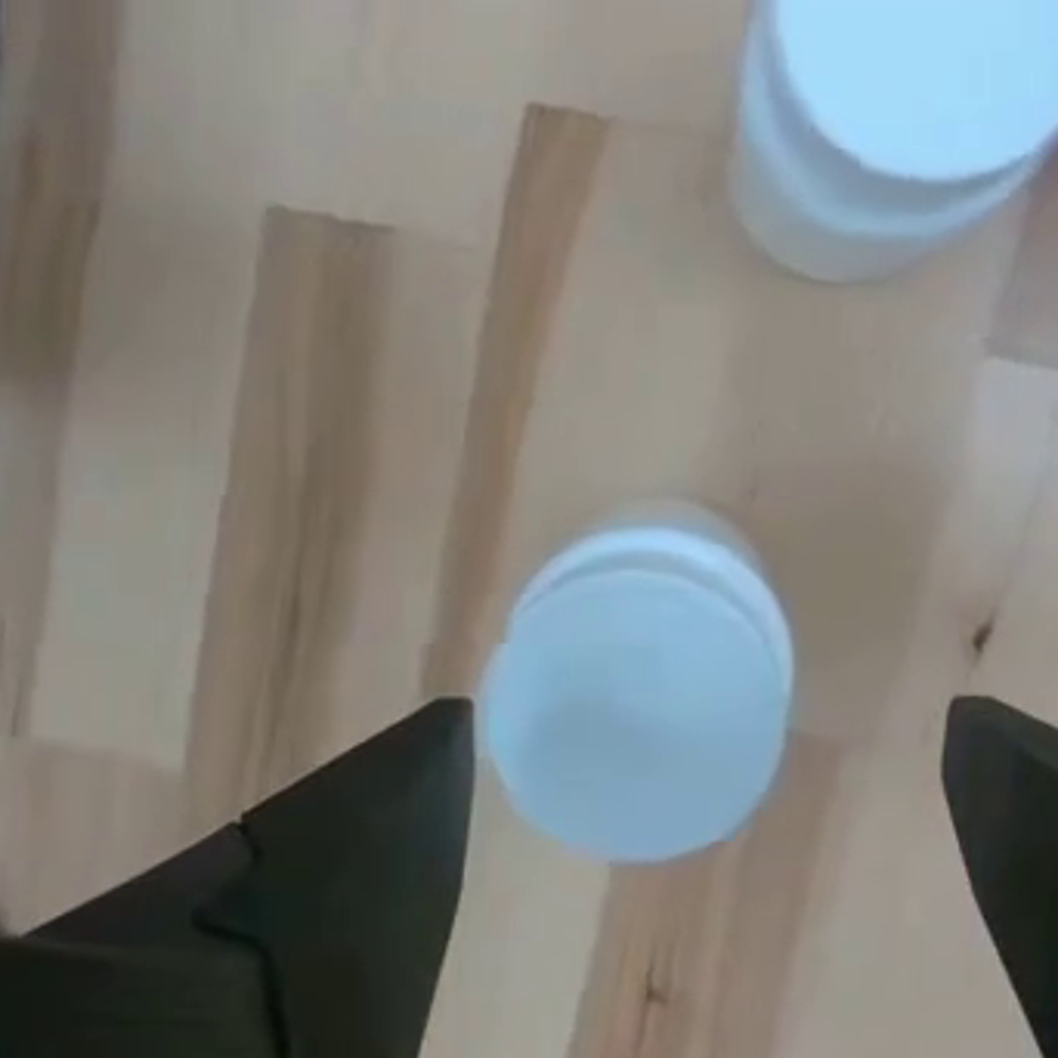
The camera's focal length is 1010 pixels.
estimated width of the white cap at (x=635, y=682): 1.4 in
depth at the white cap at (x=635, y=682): 4.5 in
